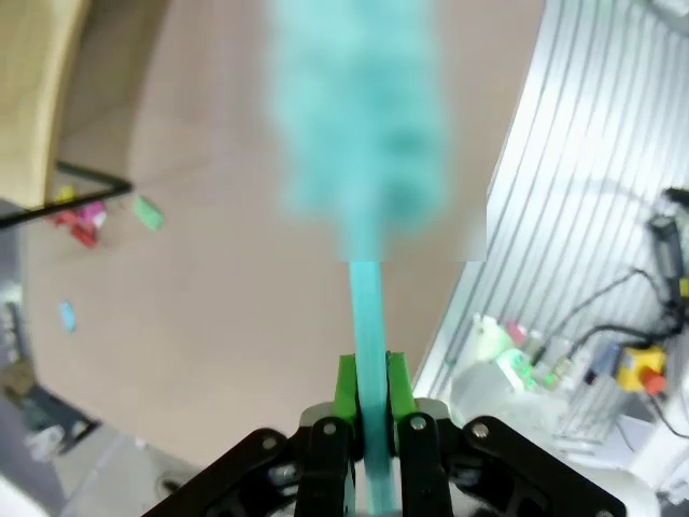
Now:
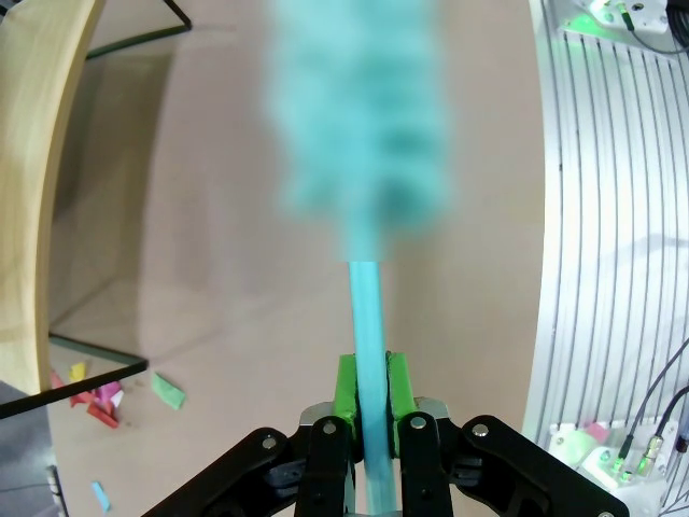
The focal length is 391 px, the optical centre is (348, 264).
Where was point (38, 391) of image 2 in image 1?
[39, 203]
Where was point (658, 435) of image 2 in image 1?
[568, 357]
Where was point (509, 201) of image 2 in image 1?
[479, 104]
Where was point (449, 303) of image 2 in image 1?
hidden
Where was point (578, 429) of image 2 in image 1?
[499, 326]
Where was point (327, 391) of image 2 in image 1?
[287, 228]
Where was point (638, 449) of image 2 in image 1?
[549, 365]
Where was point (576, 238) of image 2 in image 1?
[537, 156]
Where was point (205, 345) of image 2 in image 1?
[188, 174]
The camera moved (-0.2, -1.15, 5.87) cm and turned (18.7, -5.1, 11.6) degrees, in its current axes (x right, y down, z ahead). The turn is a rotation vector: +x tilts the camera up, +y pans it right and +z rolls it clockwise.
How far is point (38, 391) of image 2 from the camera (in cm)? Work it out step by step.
Same point in image 1: (39, 203)
Lens distortion: too large to triangulate
Depth by eye: about 22.6 cm
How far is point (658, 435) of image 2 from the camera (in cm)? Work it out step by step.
Same point in image 1: (568, 357)
Lens distortion: too large to triangulate
Depth by eye: about 37.3 cm
